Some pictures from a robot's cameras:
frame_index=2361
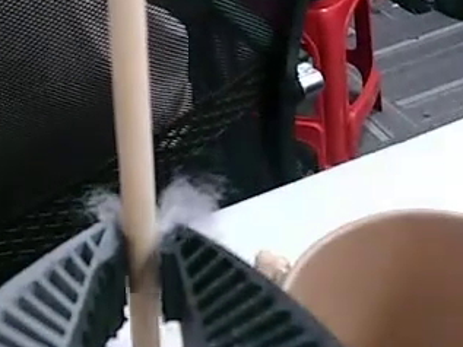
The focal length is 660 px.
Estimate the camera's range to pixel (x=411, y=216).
18.9 centimetres
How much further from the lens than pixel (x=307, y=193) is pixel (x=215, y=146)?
24.7 centimetres
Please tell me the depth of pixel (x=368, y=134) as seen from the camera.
117.2 centimetres
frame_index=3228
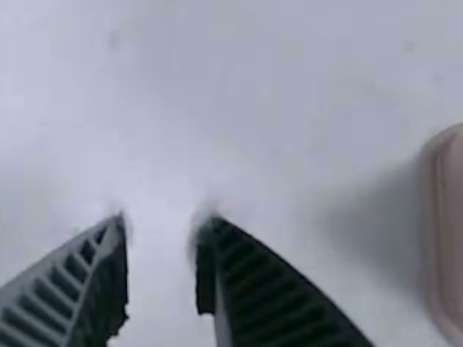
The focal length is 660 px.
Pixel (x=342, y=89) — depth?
22.4 centimetres
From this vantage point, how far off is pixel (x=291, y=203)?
21.3 centimetres
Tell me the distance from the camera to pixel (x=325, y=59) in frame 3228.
22.5 centimetres
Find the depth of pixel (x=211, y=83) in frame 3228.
21.9 centimetres
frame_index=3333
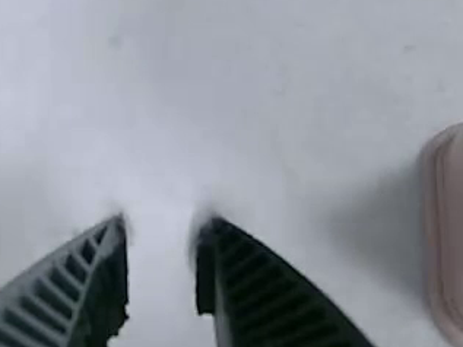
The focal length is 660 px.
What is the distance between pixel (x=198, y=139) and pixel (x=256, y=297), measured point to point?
10.7 centimetres
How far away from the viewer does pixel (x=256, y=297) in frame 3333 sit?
11.3 centimetres
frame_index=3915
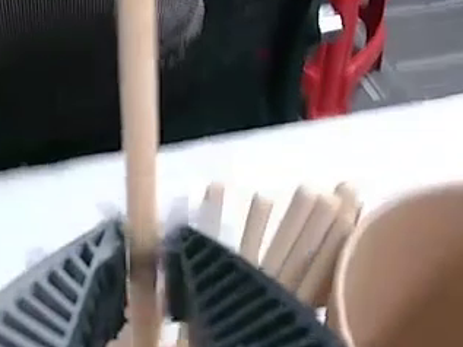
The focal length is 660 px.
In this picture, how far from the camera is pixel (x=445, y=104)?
44.1 centimetres
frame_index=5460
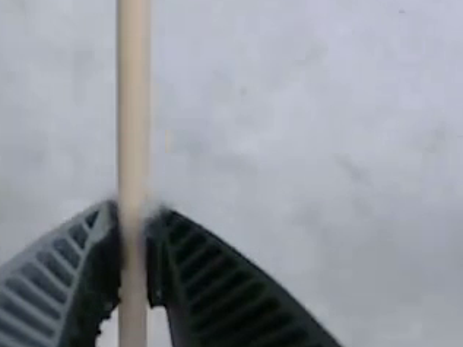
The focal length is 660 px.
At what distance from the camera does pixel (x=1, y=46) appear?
21.0 centimetres
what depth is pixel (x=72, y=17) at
20.6 centimetres
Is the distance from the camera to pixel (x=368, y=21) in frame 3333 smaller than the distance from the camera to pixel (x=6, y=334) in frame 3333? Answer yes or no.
no
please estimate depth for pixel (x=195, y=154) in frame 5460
22.3 centimetres
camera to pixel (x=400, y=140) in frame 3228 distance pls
22.3 centimetres
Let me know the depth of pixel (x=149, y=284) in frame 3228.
20.2 centimetres
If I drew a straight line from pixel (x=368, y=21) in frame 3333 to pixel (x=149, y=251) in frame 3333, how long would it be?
10.8 centimetres
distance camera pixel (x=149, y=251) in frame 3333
20.4 centimetres
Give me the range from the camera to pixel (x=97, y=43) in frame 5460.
21.0 centimetres
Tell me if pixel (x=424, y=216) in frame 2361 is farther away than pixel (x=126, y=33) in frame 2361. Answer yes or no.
yes
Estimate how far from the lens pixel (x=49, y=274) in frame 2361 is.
10.6 centimetres
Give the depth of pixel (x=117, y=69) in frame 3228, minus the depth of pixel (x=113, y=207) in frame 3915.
-15.5 centimetres
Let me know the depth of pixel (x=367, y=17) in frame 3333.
23.1 centimetres
